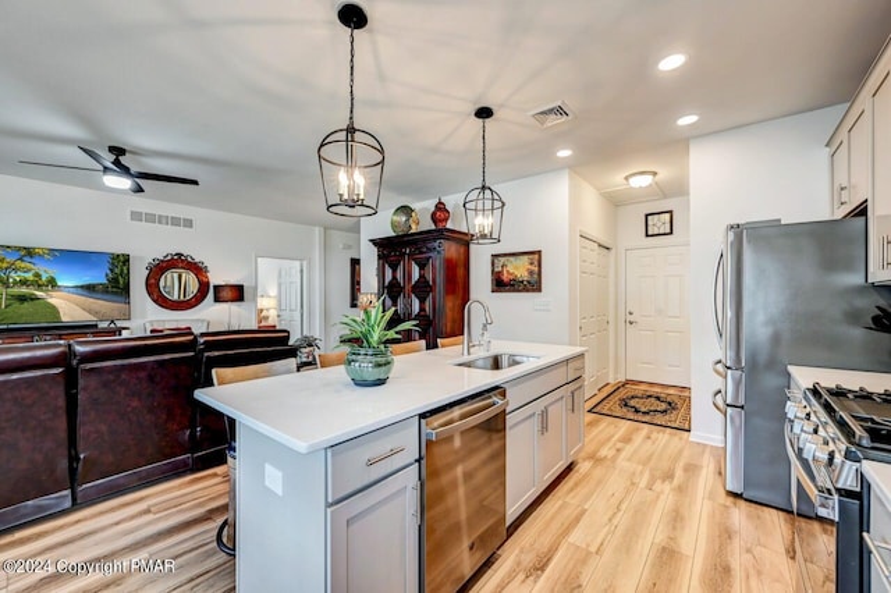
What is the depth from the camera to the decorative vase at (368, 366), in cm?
173.8
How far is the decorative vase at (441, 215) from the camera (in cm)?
475.8
